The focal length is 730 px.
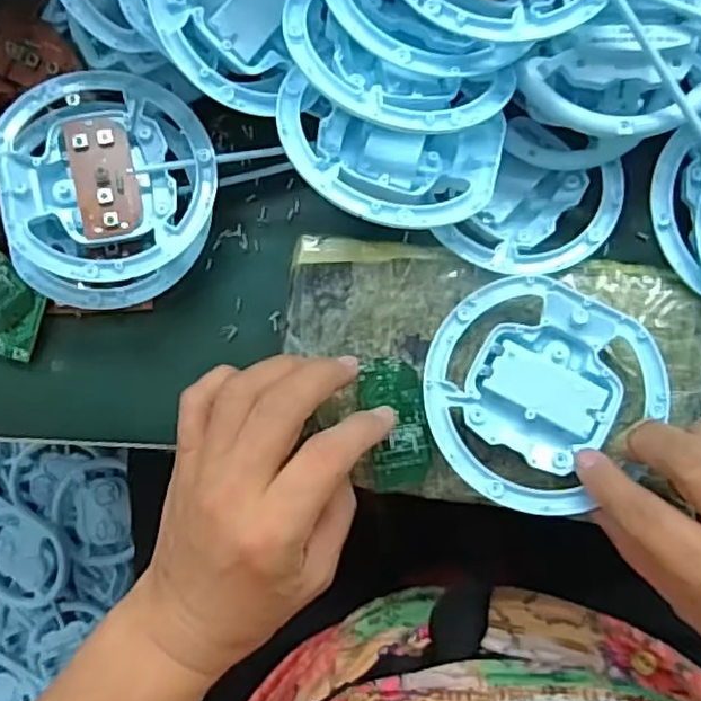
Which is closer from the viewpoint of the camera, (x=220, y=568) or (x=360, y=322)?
(x=220, y=568)

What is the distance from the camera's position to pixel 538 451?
13.43 inches

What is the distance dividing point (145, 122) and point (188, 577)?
0.217m

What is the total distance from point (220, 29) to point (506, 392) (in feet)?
0.689

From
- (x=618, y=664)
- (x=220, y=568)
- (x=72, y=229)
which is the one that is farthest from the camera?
(x=618, y=664)

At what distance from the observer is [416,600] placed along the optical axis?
0.461 meters

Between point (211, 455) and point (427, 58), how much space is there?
19.0cm

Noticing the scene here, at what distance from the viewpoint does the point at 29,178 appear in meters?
0.343

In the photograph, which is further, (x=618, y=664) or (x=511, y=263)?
(x=618, y=664)

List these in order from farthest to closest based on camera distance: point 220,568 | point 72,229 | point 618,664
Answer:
point 618,664
point 72,229
point 220,568

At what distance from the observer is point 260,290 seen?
1.275 ft

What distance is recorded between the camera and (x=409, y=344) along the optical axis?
36.0 centimetres

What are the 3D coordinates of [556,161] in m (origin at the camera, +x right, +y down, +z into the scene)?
(0.104, -0.097, 0.364)

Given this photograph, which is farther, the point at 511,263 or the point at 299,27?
the point at 511,263

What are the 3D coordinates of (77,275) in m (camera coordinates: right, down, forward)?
(-0.128, -0.036, 0.336)

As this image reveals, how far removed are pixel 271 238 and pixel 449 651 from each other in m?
0.237

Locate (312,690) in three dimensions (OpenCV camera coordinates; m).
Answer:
(-0.022, 0.190, 0.433)

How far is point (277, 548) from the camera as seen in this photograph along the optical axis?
28.5cm

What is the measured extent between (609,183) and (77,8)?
10.60 inches

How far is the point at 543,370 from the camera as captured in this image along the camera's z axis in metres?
0.343

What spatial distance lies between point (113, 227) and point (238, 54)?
100mm

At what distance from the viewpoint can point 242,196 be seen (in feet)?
1.288

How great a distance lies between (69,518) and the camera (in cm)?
75.9
